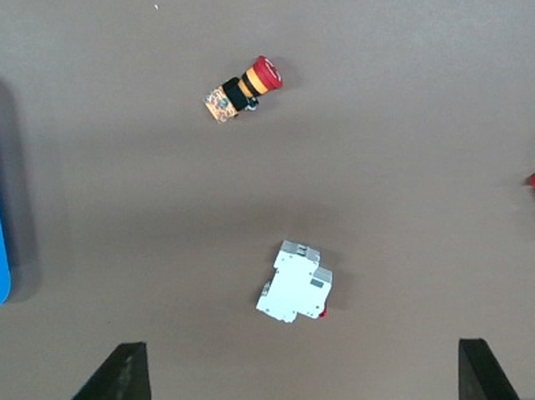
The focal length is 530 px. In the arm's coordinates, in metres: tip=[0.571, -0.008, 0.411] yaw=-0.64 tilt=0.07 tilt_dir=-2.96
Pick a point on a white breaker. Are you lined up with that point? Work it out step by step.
White breaker: at (300, 286)
Where the gripper would land: (341, 150)
Gap right in the image ≈ -0.046 m
Gap up in the image ≈ -0.143 m
Image right, in the arm's axes = (cos(yaw), sin(yaw)) = (cos(-0.64), sin(-0.64)) = (0.802, -0.597)
Image up, in the arm's axes = (-sin(yaw), cos(yaw)) = (0.597, 0.802)
Move = gap right · image right + gap up · image up = -0.046 · (0.802, -0.597) + (-0.143) · (0.597, 0.802) = (-0.122, -0.087) m
Goal = tip + move = (0.571, -0.008) + (-0.122, -0.087) = (0.449, -0.095) m
Distance to move = √((-0.122)² + (-0.087)²) = 0.150 m
Lined up (within 0.02 m)? 0.150 ≥ 0.02, so no
